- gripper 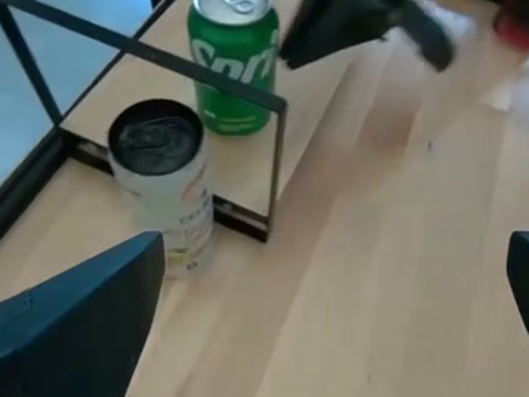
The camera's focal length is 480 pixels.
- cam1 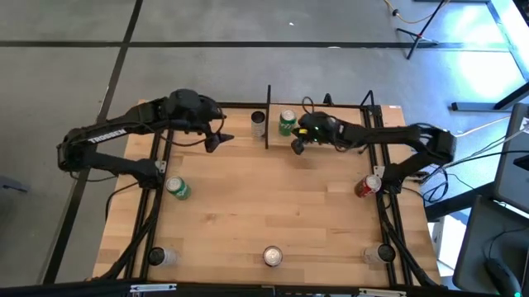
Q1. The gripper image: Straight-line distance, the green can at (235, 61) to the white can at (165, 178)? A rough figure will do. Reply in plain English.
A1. Around 10cm, point to point.

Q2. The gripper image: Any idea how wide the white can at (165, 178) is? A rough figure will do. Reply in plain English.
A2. Around 5cm, I'd say.

